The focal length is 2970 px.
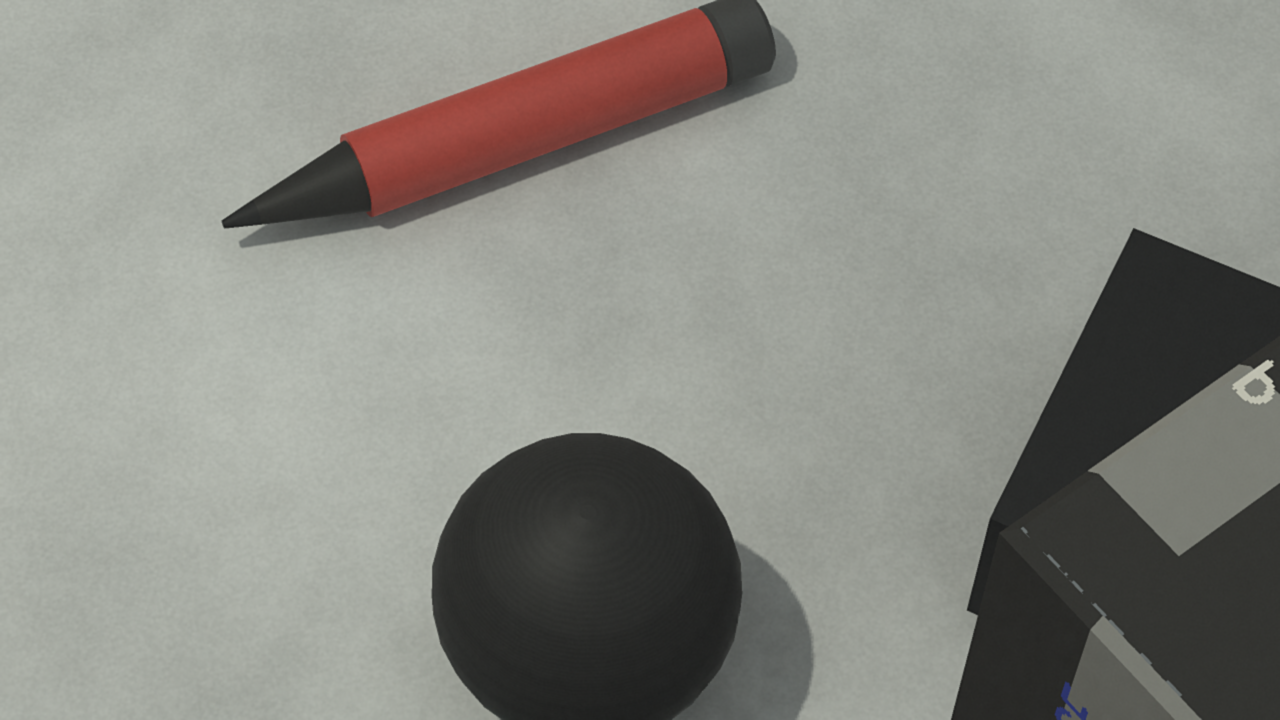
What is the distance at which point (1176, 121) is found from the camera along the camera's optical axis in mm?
447

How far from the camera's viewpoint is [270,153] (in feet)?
1.445

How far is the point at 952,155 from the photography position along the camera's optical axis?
1.454 ft

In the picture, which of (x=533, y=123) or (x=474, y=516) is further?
(x=533, y=123)

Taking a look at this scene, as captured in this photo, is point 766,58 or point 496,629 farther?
point 766,58

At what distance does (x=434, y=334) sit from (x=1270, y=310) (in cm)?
11.7

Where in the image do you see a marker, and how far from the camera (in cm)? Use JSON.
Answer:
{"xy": [524, 115], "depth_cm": 43.1}

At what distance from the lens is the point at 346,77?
0.448 metres

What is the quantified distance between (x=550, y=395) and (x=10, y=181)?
8.8cm

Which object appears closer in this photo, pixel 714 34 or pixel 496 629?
pixel 496 629

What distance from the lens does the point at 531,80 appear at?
0.433 meters

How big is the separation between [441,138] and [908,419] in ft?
0.257

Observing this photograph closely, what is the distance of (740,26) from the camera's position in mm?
439

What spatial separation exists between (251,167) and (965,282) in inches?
4.19

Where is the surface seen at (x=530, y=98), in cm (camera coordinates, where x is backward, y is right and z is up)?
(-43.1, -1.6, 3.8)

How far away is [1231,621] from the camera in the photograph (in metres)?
0.167

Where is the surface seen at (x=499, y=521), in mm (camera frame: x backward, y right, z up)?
(-366, -17, -20)

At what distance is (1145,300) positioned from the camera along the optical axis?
0.399m
